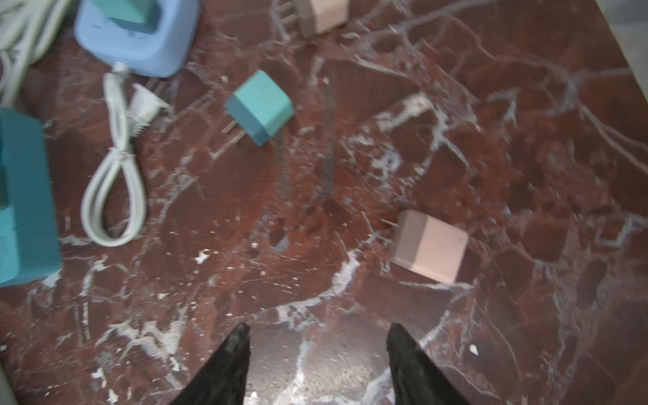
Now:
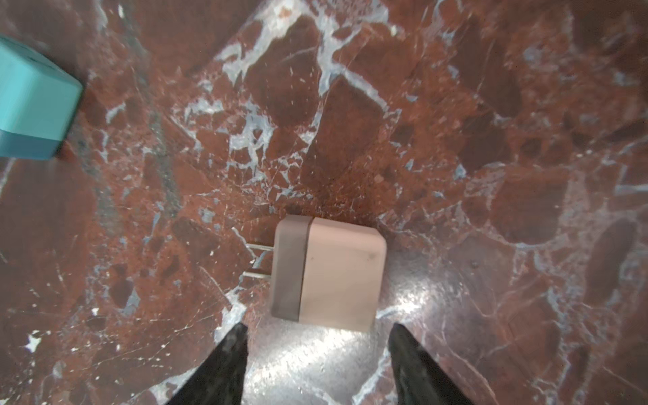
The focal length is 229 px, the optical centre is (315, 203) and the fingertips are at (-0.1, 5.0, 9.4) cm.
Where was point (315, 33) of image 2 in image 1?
[433, 118]
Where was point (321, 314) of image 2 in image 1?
[425, 265]
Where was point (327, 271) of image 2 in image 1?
[433, 241]
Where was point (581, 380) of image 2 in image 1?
[572, 359]
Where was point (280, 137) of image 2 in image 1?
[403, 166]
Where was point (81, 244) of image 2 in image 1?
[259, 199]
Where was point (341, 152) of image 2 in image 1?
[438, 183]
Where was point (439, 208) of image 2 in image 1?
[492, 228]
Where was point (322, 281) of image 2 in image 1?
[429, 247]
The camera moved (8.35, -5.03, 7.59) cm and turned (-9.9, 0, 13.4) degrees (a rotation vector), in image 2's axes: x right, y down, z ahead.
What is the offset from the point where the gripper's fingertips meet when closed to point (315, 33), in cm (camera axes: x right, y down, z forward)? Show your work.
In image 1: (433, 118)
Lens distortion: small
Without the rotation = (433, 118) rotated by (9.9, 0, -13.4) degrees = (414, 41)
Shift in x = 414 - 315 = 99 px
Pixels from centre = 414 - 315 = 99 px
Depth = (focal length * move right - pixels from centre * move ahead) / shift = (229 * 8.35 - 99 * 7.59) / 99 = (1912.15 - 751.41) / 99 = 1160.74 / 99 = 11.7 cm
Right of the camera: about 0.0 cm
Down from the camera: about -8.2 cm
From the fingertips = (right, down, depth) - fingertips = (0.0, -8.2, 11.7) - (-0.1, 5.0, 9.4) = (0.1, -13.2, 2.3) cm
If I closed now, would that point be between the fingertips? no
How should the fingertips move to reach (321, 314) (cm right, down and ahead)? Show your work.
In image 1: (425, 265)
Lens distortion: small
Without the rotation = (425, 265) rotated by (9.9, 0, -13.4) degrees = (429, 198)
Shift in y = 198 - 314 = -116 px
Pixels from centre = 198 - 203 = -5 px
Depth = (focal length * move down - pixels from centre * move ahead) / shift = (229 * (-5.03) - (-5) * 7.59) / (-116) = (-1151.87 - (-37.95)) / (-116) = -1113.92 / (-116) = 9.6 cm
Right of the camera: about 0.3 cm
Down from the camera: about 4.3 cm
From the fingertips = (right, down, depth) - fingertips = (0.3, 4.3, 9.6) - (-0.1, 5.0, 9.4) = (0.4, -0.7, 0.2) cm
If I closed now, would that point be between the fingertips? yes
